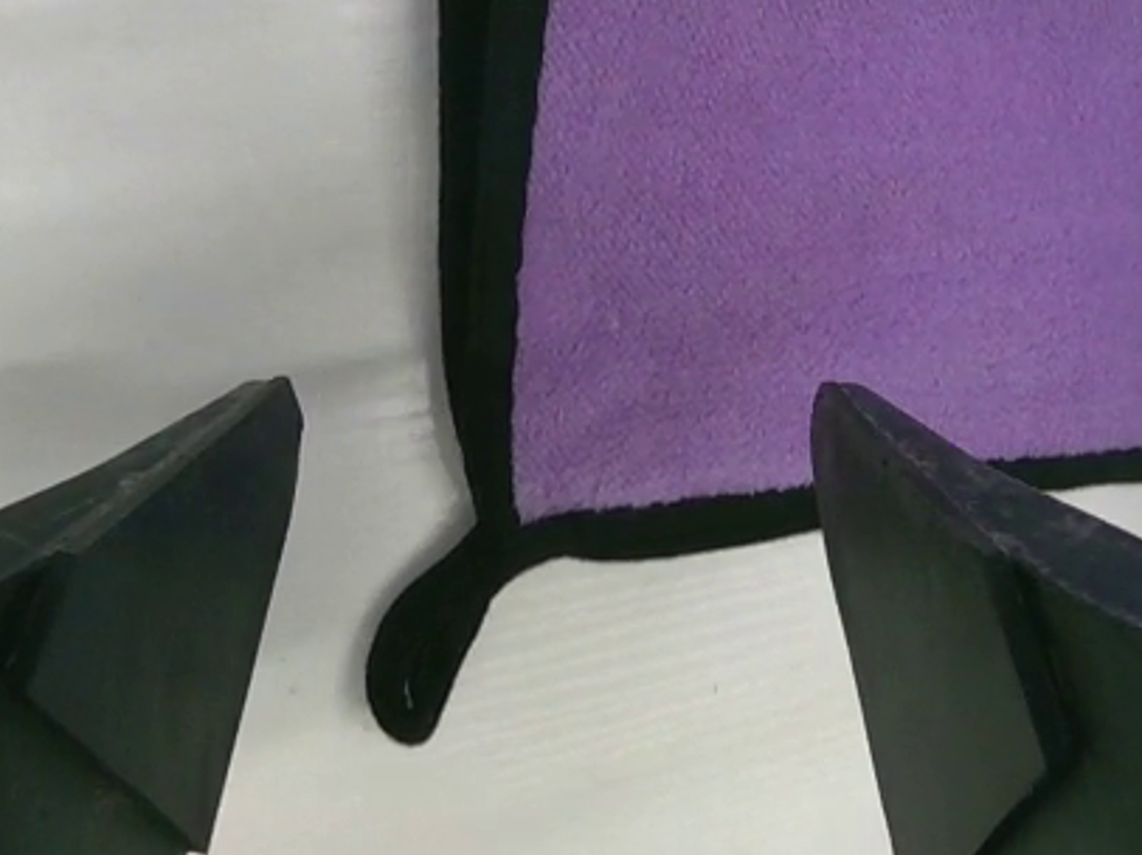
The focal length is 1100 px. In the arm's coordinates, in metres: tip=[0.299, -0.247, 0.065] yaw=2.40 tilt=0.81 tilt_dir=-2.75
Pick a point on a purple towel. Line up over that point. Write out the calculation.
Purple towel: pixel (1089, 156)
Spot straight below the gripper: (459, 340)
Offset right in the image ≈ 0.146 m
Offset up in the image ≈ 0.027 m
Image right, in the arm's axes = (cos(yaw), sin(yaw)) = (cos(2.40), sin(2.40)) = (-0.737, 0.675)
Image up, in the arm's axes = (-sin(yaw), cos(yaw)) = (-0.675, -0.737)
Move = offset right × image right + offset up × image up = 0.146 × (-0.737, 0.675) + 0.027 × (-0.675, -0.737) = (-0.126, 0.079) m
Target = tip + move = (0.299, -0.247) + (-0.126, 0.079) = (0.173, -0.168) m
Distance to move = √((-0.126)² + 0.079²) = 0.149 m
Lined up already (within 0.02 m)? 0.149 ≥ 0.02, so no
